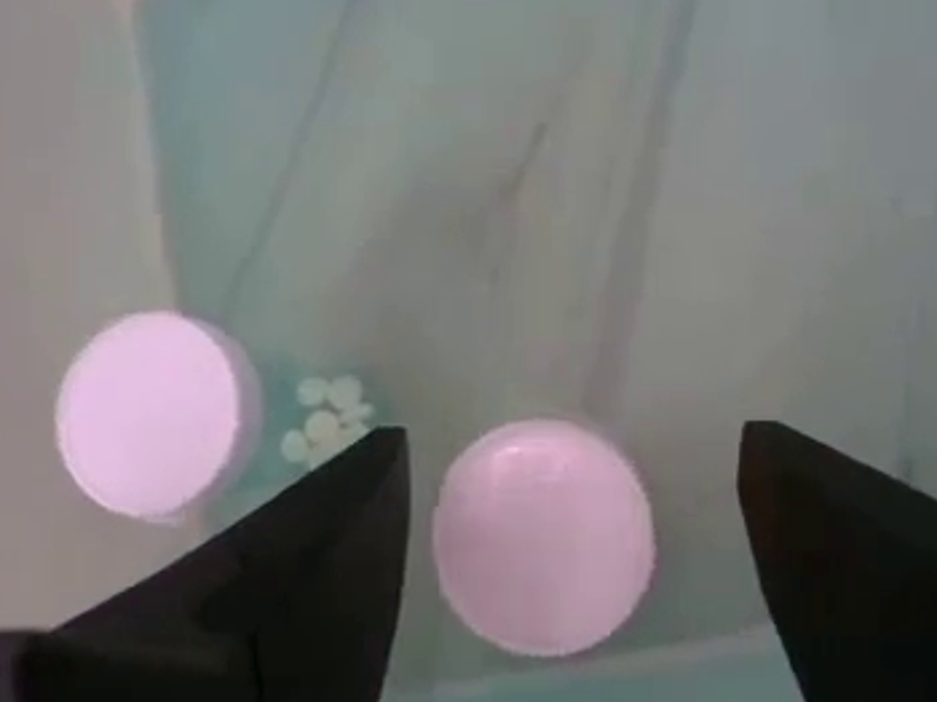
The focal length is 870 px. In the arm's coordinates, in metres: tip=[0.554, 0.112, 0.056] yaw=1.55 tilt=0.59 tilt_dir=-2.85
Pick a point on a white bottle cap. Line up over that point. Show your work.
White bottle cap: pixel (544, 531)
Going straight down, the gripper lands at: (569, 463)
Error right in the image: about -0.001 m
Error up in the image: about -0.007 m
Image right, in the arm's axes = (cos(yaw), sin(yaw)) = (cos(1.55), sin(1.55)) = (0.021, 1.000)
Image up, in the arm's axes = (-sin(yaw), cos(yaw)) = (-1.000, 0.021)
Move = error right * image right + error up * image up = -0.001 * (0.021, 1.000) + (-0.007) * (-1.000, 0.021) = (0.007, -0.001) m
New position = tip + move = (0.554, 0.112) + (0.007, -0.001) = (0.561, 0.111) m
Distance to move = sqrt(0.007^2 + (-0.001)^2) = 0.007 m
Lined up already (within 0.02 m)? 0.007 < 0.02, so yes
